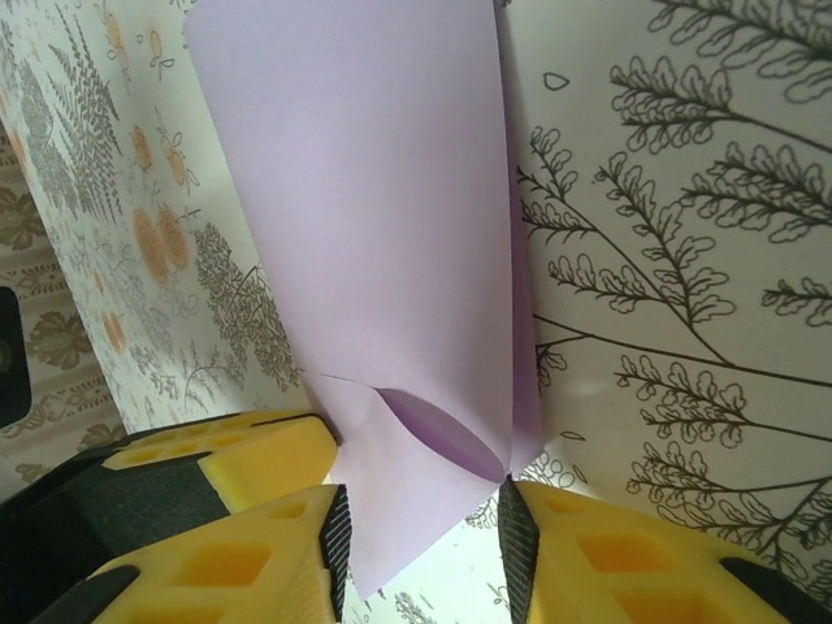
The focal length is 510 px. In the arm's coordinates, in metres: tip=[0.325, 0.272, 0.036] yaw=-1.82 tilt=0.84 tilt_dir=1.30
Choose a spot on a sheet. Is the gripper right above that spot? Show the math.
Sheet: at (377, 221)
Where the gripper would land: (500, 453)
Error right in the picture: about -0.035 m
Error up in the picture: about 0.043 m
Picture right, in the arm's axes = (cos(yaw), sin(yaw)) = (cos(-1.82), sin(-1.82)) = (-0.247, -0.969)
Picture up, in the arm's axes = (-sin(yaw), cos(yaw)) = (0.969, -0.247)
Move = error right * picture right + error up * picture up = -0.035 * (-0.247, -0.969) + 0.043 * (0.969, -0.247) = (0.050, 0.023) m
New position = tip + move = (0.325, 0.272) + (0.050, 0.023) = (0.375, 0.295) m
Length of the move = sqrt(0.050^2 + 0.023^2) = 0.055 m
Lined up (within 0.02 m)? 0.055 >= 0.02, so no
